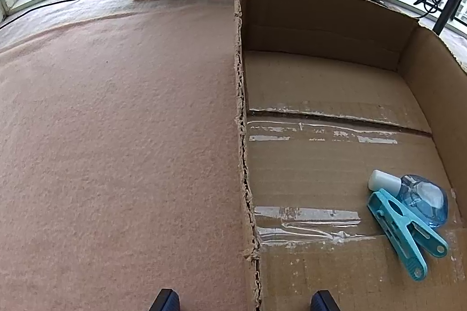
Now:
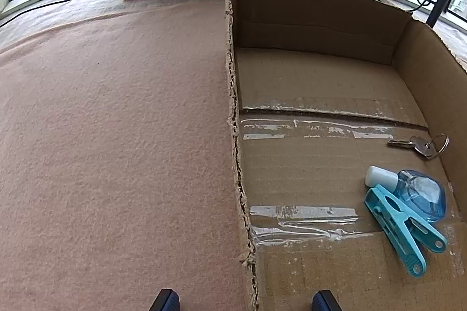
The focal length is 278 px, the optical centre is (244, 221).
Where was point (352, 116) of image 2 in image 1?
[356, 121]
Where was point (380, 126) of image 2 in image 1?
[384, 131]
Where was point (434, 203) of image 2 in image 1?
[436, 208]
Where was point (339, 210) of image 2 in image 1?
[342, 213]
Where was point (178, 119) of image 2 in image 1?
[185, 120]
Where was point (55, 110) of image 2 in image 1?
[62, 107]
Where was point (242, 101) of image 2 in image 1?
[248, 102]
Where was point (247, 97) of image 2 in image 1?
[253, 99]
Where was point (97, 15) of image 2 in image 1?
[107, 14]
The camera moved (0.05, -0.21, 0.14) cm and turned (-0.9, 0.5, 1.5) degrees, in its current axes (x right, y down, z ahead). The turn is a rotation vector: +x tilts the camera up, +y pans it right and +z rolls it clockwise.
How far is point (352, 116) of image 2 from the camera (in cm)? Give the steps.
Same point in image 1: (356, 121)
Lens distortion: too large to triangulate
Depth ≈ 17.3 cm
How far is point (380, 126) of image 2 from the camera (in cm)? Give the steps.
Same point in image 1: (384, 131)
Lens distortion: too large to triangulate
Depth ≈ 17.4 cm
